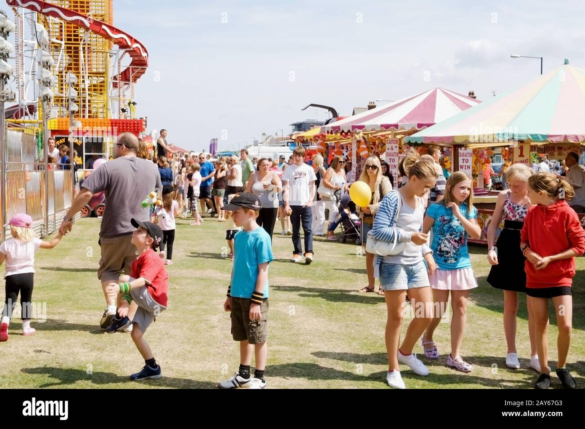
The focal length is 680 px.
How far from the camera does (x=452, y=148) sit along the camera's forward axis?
55.8 feet

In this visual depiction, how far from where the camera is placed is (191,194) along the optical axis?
2075 cm

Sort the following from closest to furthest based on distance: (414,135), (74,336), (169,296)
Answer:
1. (74,336)
2. (169,296)
3. (414,135)

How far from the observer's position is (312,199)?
11.7 m

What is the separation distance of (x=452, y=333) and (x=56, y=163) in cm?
1501

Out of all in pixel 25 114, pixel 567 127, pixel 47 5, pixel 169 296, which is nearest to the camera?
pixel 169 296

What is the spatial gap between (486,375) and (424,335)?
2.57ft

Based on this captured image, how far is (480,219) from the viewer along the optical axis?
554 inches

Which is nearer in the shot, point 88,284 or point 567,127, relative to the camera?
point 88,284

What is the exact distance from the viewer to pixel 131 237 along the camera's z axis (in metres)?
6.78

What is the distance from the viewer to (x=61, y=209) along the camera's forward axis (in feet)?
56.8

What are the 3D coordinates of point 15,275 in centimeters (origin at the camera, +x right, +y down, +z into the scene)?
(-272, 60, 673)

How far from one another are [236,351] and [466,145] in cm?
1390

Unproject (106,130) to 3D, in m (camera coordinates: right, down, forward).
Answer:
(-7.10, -3.20, 26.12)

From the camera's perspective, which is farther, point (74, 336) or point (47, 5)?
point (47, 5)

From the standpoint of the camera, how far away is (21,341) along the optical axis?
6566 millimetres

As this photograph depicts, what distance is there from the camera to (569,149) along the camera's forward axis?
1934 centimetres

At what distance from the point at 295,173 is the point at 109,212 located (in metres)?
5.27

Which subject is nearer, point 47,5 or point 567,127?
point 567,127

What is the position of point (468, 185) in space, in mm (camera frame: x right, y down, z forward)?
(1501, -250, 5836)

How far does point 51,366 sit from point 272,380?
1.89m

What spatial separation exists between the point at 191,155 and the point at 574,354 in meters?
18.8

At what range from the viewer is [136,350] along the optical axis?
6281 millimetres
